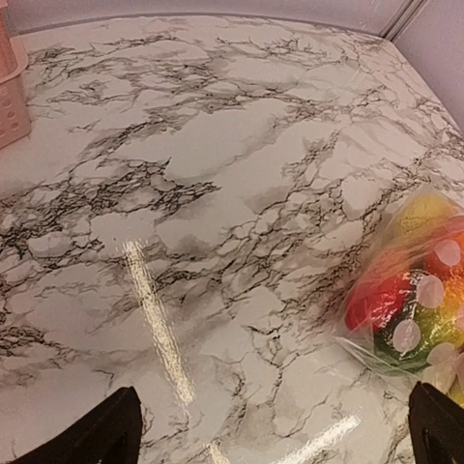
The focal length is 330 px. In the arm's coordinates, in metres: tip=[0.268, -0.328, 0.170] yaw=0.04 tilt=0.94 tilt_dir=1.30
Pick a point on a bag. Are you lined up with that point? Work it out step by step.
Bag: at (441, 311)
Going straight down, the gripper lands at: (196, 395)
Offset right in the picture ≈ 0.168 m
Offset up in the picture ≈ 0.055 m
Picture right, in the arm's axes = (cos(yaw), sin(yaw)) = (cos(0.04), sin(0.04)) = (0.999, 0.040)
Picture up, in the arm's axes = (-sin(yaw), cos(yaw)) = (-0.040, 0.999)
Move = offset right * picture right + offset up * picture up = 0.168 * (0.999, 0.040) + 0.055 * (-0.040, 0.999) = (0.166, 0.062) m
New position = tip + move = (0.268, -0.328) + (0.166, 0.062) = (0.434, -0.266) m
Distance to move = sqrt(0.166^2 + 0.062^2) = 0.177 m
Lined up (within 0.02 m)? 0.177 >= 0.02, so no
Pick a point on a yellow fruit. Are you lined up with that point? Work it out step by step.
Yellow fruit: at (427, 208)
Going straight down, the gripper lands at: (196, 395)
Offset right in the picture ≈ 0.211 m
Offset up in the picture ≈ 0.173 m
Picture right, in the arm's axes = (cos(yaw), sin(yaw)) = (cos(0.04), sin(0.04)) = (0.999, 0.040)
Picture up, in the arm's axes = (-sin(yaw), cos(yaw)) = (-0.040, 0.999)
Move = offset right * picture right + offset up * picture up = 0.211 * (0.999, 0.040) + 0.173 * (-0.040, 0.999) = (0.204, 0.181) m
New position = tip + move = (0.268, -0.328) + (0.204, 0.181) = (0.472, -0.147) m
Distance to move = sqrt(0.204^2 + 0.181^2) = 0.273 m
Lined up (within 0.02 m)? 0.273 >= 0.02, so no
